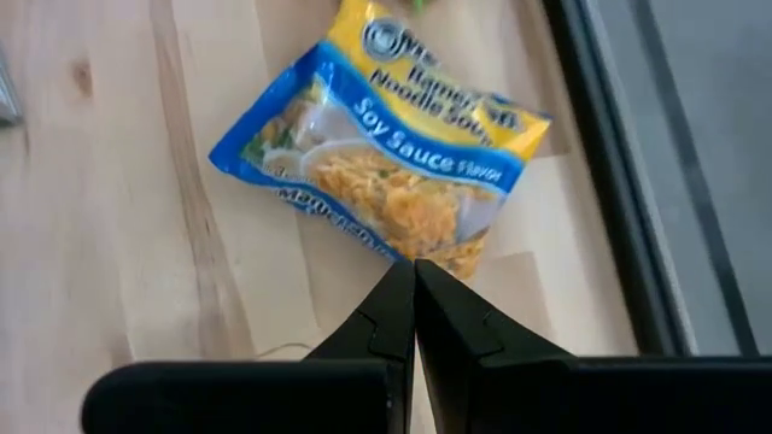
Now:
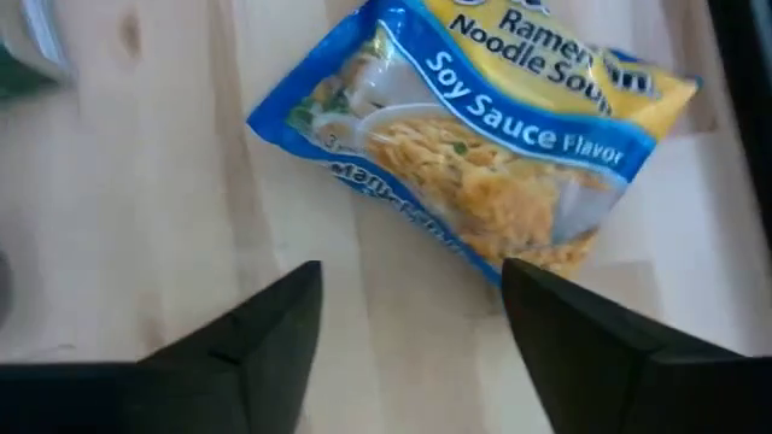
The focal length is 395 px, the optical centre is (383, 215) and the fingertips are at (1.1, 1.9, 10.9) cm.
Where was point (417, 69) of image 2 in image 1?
[347, 112]
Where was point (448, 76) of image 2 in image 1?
[371, 117]
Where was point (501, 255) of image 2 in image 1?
[418, 254]
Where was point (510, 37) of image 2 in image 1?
[416, 88]
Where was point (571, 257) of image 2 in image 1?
[470, 252]
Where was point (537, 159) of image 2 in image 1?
[440, 180]
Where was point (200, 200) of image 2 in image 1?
[159, 224]
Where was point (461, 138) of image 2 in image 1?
[383, 165]
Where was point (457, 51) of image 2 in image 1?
[377, 98]
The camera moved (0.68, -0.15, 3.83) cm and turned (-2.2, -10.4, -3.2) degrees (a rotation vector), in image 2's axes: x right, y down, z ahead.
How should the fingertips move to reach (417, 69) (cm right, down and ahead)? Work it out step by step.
Match in image 1: (347, 112)
Lens distortion: small
With the camera's turn undone = (347, 112) rotated by (2.2, 10.4, 3.2) degrees = (425, 96)
Disparity in y = 96 - 69 = 27 px
Pixels from centre = 96 - 215 = -119 px
Depth = (focal length × move down - pixels from centre × move ahead) / disparity = (395 × (-0.15) - (-119) × 3.83) / 27 = (-59.25 - (-455.77)) / 27 = 396.52 / 27 = 14.7 cm
Right of the camera = (x - centre x) × depth / focal length = (417 - 383) × 14.7 / 395 = 1.3 cm
Down from the camera = (y - centre y) × depth / focal length = (69 - 215) × 14.7 / 395 = -5.4 cm
Offset = (right, down, depth) - fingertips = (1.3, -5.4, 14.7) - (1.1, 1.9, 10.9) = (0.2, -7.3, 3.8) cm
Between the fingers? no
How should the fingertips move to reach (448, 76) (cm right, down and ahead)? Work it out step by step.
Match in image 1: (371, 117)
Lens distortion: small
With the camera's turn undone = (371, 117) rotated by (2.2, 10.4, 3.2) degrees = (449, 101)
Disparity in y = 101 - 76 = 25 px
Pixels from centre = 101 - 215 = -114 px
Depth = (focal length × move down - pixels from centre × move ahead) / disparity = (395 × (-0.15) - (-114) × 3.83) / 25 = (-59.25 - (-436.62)) / 25 = 377.37 / 25 = 15.1 cm
Right of the camera = (x - centre x) × depth / focal length = (448 - 383) × 15.1 / 395 = 2.5 cm
Down from the camera = (y - centre y) × depth / focal length = (76 - 215) × 15.1 / 395 = -5.3 cm
Offset = (right, down, depth) - fingertips = (2.5, -5.3, 15.1) - (1.1, 1.9, 10.9) = (1.4, -7.2, 4.2) cm
Between the fingers? no
